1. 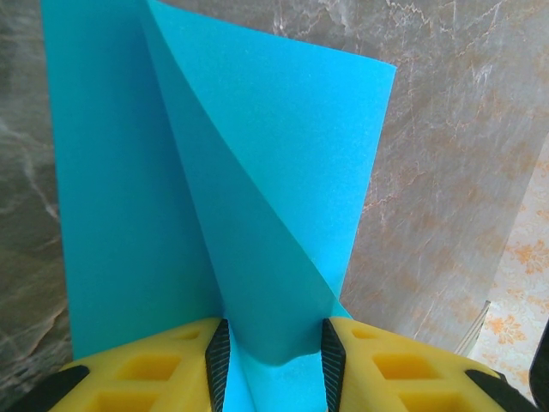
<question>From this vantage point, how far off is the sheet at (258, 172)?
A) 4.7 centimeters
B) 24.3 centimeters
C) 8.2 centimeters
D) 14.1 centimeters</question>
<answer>C</answer>
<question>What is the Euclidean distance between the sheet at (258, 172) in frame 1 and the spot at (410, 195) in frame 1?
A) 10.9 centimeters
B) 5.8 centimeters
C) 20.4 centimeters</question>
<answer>A</answer>
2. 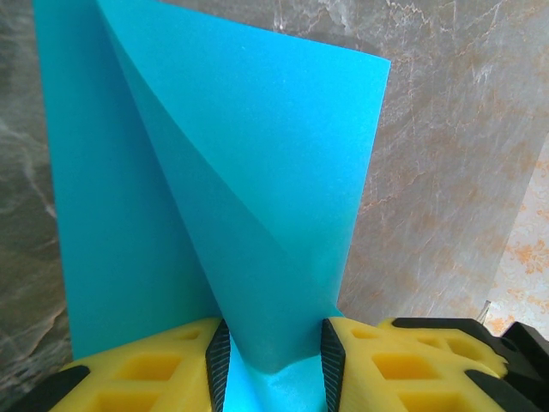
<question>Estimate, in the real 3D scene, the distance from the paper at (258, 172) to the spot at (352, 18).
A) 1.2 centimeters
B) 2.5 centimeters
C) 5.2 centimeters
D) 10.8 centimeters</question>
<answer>C</answer>
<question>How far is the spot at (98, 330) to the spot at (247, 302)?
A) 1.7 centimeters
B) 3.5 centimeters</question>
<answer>B</answer>
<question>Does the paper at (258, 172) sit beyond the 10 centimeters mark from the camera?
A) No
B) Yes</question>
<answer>A</answer>
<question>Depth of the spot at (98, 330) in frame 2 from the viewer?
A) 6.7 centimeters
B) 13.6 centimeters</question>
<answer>A</answer>
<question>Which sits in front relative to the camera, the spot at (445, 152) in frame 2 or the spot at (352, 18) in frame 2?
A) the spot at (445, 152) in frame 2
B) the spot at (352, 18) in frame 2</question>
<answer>B</answer>
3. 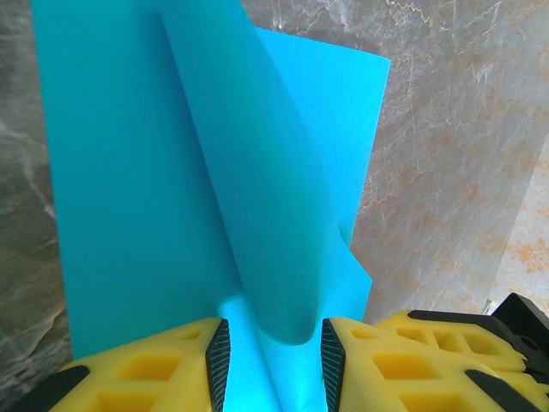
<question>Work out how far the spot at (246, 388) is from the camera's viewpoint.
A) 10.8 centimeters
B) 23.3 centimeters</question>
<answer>A</answer>
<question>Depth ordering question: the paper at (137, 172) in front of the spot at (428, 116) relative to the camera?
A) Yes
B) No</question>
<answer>A</answer>
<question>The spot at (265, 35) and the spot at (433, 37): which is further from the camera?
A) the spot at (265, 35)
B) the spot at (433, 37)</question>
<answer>B</answer>
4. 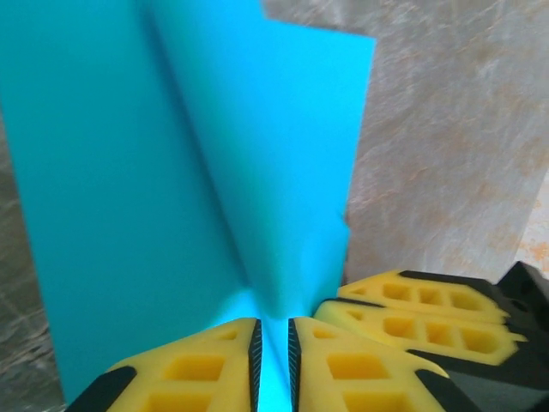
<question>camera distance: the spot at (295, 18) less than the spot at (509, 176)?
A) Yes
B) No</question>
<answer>A</answer>
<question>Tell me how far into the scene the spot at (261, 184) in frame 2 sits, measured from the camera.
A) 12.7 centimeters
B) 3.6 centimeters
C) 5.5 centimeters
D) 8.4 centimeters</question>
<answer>D</answer>
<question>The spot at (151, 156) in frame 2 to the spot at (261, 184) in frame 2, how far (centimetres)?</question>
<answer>2.9 centimeters.</answer>
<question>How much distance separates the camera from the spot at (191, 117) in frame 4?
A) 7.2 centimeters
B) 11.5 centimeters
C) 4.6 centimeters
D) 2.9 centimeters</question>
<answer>A</answer>
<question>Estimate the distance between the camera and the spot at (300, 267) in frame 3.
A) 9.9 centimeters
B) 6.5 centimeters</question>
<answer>A</answer>
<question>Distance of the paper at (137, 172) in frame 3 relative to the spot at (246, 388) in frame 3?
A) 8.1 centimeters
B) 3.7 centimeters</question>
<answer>A</answer>
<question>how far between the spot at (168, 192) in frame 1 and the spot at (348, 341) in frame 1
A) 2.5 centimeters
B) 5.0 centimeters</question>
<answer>B</answer>
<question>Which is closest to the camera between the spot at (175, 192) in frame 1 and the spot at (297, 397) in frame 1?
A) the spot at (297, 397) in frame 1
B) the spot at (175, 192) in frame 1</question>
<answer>B</answer>
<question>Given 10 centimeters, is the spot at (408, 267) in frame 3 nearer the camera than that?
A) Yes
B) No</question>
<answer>B</answer>
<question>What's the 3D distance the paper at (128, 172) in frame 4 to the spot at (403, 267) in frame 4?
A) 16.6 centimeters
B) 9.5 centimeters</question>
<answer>A</answer>
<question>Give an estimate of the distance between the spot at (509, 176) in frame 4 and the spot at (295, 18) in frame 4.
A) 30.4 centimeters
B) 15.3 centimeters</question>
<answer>A</answer>
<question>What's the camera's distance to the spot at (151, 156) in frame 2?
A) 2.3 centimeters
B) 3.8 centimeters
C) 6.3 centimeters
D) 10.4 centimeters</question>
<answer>C</answer>
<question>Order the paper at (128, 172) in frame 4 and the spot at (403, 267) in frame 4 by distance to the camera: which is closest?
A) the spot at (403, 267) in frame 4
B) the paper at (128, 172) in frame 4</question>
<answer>B</answer>
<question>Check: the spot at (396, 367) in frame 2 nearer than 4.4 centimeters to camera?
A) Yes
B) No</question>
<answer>B</answer>
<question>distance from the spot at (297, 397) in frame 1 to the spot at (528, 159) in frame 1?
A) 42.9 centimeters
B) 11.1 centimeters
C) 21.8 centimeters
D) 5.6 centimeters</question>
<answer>A</answer>
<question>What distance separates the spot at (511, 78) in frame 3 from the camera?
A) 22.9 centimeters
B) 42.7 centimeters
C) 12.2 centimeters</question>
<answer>A</answer>
